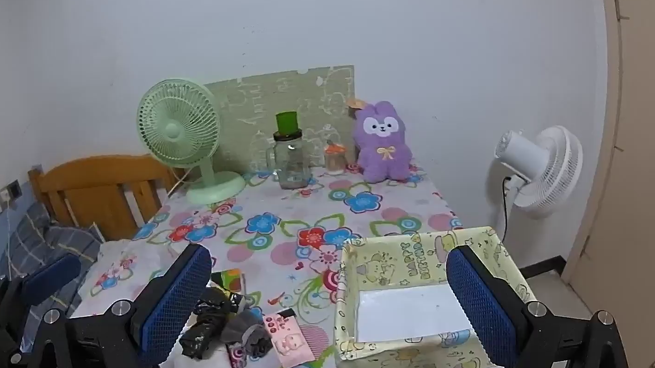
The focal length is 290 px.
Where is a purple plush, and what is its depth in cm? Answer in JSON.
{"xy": [385, 156], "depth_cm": 67.8}
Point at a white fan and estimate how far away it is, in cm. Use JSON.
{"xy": [547, 165], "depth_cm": 61.9}
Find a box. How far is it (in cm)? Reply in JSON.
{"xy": [411, 263], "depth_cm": 33.4}
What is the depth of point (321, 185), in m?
0.714
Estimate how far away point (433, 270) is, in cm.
33.5
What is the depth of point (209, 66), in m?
0.725
